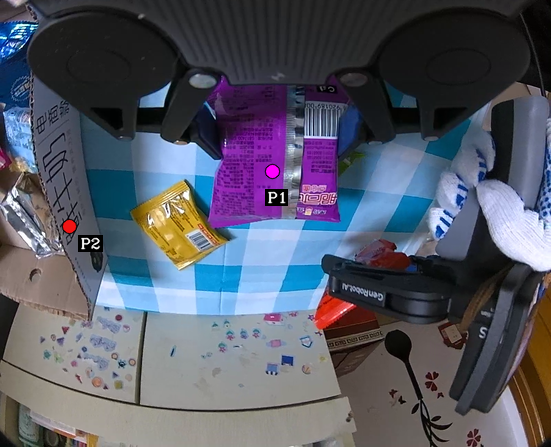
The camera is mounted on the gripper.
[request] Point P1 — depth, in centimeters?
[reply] 13.0 centimetres from the camera.
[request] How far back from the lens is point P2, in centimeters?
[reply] Roughly 15.2 centimetres.
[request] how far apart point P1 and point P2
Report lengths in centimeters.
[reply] Roughly 16.6 centimetres.
